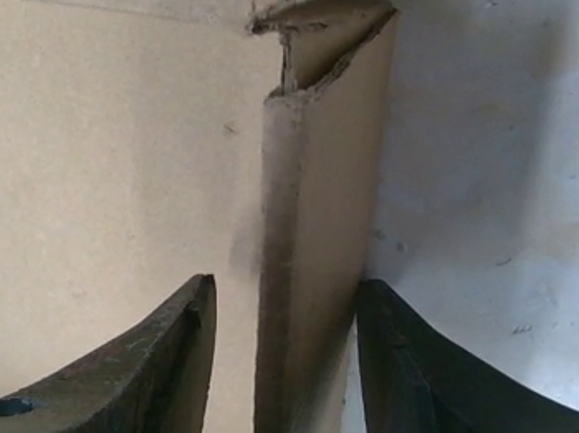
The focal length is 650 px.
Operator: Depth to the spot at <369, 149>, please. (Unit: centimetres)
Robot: 13.0 cm.
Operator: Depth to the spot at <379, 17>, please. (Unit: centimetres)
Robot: 12.1 cm.
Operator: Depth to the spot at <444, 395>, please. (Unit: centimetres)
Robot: 8.2 cm.
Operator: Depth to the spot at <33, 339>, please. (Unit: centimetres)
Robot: 20.6 cm.
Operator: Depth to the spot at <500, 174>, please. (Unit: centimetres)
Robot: 13.1 cm.
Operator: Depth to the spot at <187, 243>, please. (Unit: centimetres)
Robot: 16.8 cm.
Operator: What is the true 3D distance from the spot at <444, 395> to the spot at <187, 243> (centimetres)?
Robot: 9.8 cm.
